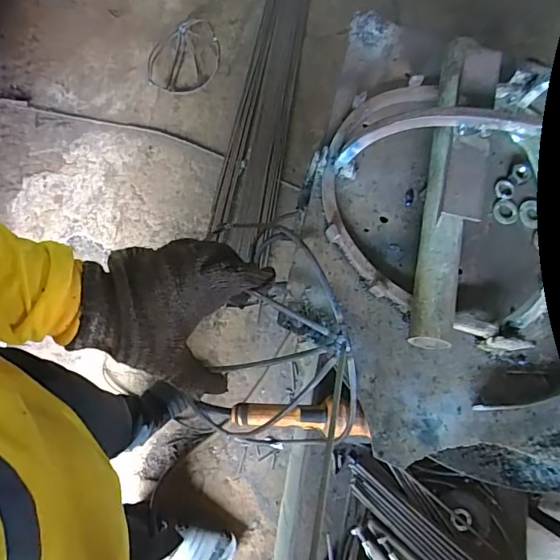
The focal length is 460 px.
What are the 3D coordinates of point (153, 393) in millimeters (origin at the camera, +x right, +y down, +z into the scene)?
(-312, 280, 1127)

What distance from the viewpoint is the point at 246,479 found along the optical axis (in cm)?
111.8

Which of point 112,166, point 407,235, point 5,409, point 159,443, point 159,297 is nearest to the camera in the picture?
point 5,409

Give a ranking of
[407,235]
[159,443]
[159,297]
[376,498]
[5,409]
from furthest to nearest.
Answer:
[159,443] > [376,498] > [407,235] > [159,297] > [5,409]

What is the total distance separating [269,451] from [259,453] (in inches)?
1.05

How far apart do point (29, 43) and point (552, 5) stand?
5.500 ft

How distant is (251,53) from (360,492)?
1384mm

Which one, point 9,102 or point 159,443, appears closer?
point 159,443

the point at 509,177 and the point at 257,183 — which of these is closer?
the point at 509,177

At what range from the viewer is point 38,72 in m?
1.466

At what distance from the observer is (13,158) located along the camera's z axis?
136.4 cm

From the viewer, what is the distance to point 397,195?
420mm

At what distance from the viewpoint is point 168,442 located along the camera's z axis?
1144mm

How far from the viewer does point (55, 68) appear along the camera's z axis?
1463mm

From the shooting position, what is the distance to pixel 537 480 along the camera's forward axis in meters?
0.376

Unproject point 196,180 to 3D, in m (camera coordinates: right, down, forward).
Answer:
(-0.248, -0.296, 1.367)

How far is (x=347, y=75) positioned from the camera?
0.453 metres

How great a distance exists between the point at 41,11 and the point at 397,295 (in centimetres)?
170.8

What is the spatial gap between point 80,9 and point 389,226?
65.84 inches

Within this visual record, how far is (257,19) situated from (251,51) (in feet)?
0.414

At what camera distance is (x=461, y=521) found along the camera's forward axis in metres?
0.627

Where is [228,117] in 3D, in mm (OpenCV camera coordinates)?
(-159, -509, 1431)

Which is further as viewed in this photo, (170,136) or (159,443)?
(170,136)
